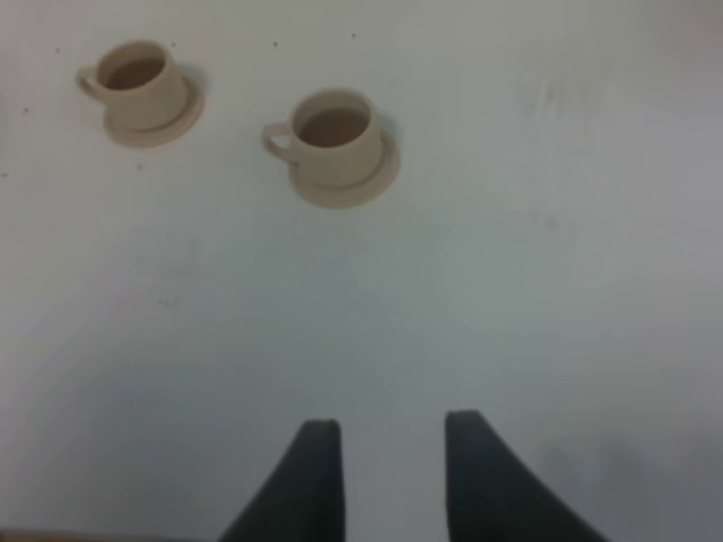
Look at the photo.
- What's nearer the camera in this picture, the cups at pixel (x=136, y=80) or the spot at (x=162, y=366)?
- The spot at (x=162, y=366)
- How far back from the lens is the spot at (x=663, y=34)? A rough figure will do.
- About 42 cm
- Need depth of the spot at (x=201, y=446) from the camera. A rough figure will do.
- About 32 cm
